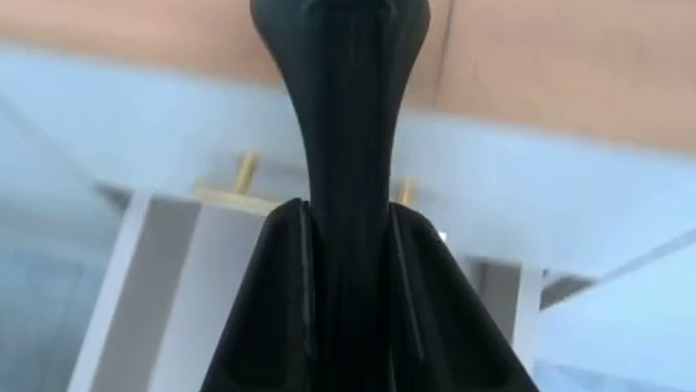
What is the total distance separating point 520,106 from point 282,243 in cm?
11.9

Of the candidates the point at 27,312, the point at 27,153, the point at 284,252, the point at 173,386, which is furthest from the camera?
the point at 27,312

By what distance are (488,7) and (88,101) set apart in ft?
0.623

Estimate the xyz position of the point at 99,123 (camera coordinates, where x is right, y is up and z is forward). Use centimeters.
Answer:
(-13.6, 4.0, 29.3)

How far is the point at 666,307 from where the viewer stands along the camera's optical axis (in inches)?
17.98

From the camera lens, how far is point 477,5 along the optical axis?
209 mm

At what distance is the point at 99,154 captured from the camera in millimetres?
342

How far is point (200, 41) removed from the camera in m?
0.201

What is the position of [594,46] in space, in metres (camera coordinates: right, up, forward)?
(0.086, 0.052, 0.202)

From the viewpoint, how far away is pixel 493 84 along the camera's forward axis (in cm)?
19.6

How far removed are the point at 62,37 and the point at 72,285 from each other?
0.926 m

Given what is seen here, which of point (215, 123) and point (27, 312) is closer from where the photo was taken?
point (215, 123)

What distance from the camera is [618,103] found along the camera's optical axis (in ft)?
0.635

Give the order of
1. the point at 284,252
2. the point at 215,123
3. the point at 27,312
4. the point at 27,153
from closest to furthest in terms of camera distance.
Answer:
the point at 284,252 → the point at 215,123 → the point at 27,153 → the point at 27,312

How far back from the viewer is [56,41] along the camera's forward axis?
7.93 inches

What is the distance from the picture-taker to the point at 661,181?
0.813 ft

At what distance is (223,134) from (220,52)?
0.275 feet

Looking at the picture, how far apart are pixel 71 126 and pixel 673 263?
37.3 centimetres

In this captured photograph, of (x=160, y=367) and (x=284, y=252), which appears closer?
(x=284, y=252)

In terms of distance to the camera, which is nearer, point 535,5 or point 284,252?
point 284,252

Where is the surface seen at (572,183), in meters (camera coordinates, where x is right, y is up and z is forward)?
(0.105, 0.005, 0.266)

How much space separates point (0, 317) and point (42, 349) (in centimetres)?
11.0

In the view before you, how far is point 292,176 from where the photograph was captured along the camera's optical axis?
31.9cm
